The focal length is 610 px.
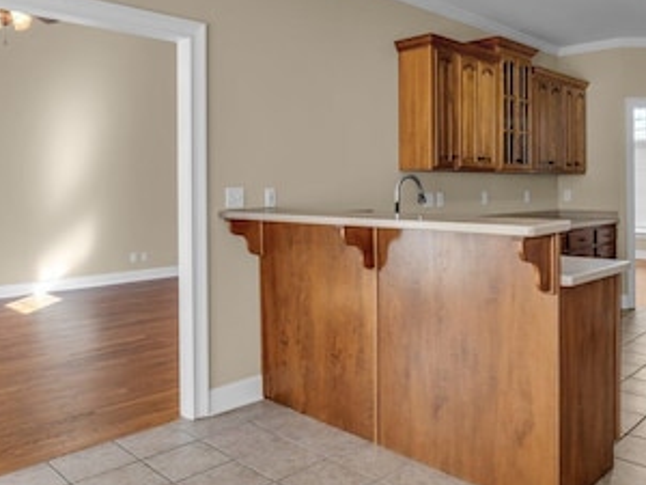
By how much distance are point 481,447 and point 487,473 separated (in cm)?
10

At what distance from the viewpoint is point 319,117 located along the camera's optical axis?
385cm

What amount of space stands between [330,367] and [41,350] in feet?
8.73

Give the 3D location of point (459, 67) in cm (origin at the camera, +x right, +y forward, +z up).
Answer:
(105, 447, 133)

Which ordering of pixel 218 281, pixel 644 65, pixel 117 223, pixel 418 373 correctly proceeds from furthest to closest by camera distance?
1. pixel 117 223
2. pixel 644 65
3. pixel 218 281
4. pixel 418 373

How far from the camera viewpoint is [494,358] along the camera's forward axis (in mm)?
2481

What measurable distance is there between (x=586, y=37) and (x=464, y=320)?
14.6ft

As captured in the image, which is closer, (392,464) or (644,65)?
(392,464)

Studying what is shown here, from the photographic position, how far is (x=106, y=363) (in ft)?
14.5

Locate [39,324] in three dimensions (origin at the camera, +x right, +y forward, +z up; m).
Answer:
(-2.48, 5.63, -0.70)

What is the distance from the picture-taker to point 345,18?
3.98m

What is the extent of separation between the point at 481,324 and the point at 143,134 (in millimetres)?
6385

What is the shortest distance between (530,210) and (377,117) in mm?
2503

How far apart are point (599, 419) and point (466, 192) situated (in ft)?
9.25

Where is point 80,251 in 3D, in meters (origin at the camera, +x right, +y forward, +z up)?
(-2.86, 7.48, -0.07)

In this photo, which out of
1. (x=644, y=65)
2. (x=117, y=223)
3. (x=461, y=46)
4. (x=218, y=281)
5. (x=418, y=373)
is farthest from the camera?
(x=117, y=223)

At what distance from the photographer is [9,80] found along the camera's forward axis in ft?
22.0

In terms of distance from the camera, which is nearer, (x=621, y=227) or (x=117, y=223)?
(x=621, y=227)

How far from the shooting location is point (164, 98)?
8012 mm

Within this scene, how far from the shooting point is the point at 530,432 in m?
2.39

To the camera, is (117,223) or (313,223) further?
(117,223)

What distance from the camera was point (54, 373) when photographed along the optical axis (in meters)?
4.22

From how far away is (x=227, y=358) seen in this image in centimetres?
351
